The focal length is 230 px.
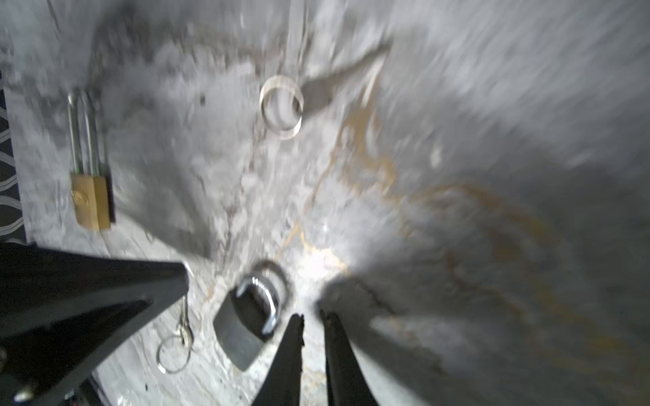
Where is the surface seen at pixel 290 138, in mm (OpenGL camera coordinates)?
(-10, 24, -99)

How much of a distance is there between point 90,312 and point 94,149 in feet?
0.53

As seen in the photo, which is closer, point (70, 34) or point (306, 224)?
point (306, 224)

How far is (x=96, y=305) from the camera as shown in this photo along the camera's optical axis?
97mm

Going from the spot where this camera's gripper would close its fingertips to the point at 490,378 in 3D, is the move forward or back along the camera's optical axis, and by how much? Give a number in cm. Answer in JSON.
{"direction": "back", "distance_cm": 2.3}

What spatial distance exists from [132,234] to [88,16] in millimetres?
171

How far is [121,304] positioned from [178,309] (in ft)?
0.20

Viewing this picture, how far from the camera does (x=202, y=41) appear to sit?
4.72 inches

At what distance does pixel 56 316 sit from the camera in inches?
3.48

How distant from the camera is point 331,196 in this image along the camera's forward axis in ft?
0.30

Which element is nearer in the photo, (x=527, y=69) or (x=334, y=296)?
(x=527, y=69)

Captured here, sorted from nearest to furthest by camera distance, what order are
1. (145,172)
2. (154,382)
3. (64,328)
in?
(64,328), (145,172), (154,382)

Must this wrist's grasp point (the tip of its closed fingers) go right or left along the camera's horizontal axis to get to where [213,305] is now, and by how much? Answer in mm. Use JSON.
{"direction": "left", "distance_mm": 63}

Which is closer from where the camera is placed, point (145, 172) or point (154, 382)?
point (145, 172)

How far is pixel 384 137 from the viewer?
0.260 feet

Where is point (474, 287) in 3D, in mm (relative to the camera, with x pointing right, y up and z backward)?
(50, -27, -71)

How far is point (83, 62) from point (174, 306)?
0.22 metres

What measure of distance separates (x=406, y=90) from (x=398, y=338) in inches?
3.28

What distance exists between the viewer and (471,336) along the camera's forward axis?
0.239 feet

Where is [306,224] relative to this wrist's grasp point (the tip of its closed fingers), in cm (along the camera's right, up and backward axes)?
(-0.2, 3.9, -0.6)

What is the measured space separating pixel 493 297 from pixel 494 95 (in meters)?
0.06

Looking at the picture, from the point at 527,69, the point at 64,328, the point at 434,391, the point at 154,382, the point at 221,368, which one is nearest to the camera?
the point at 527,69

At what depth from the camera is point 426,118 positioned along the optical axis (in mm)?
72

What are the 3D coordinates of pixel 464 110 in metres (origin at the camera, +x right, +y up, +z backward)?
(0.045, 0.024, -0.067)

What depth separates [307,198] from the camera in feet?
0.32

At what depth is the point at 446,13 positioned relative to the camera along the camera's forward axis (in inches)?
2.61

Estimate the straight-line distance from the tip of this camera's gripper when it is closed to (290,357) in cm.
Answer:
2.6
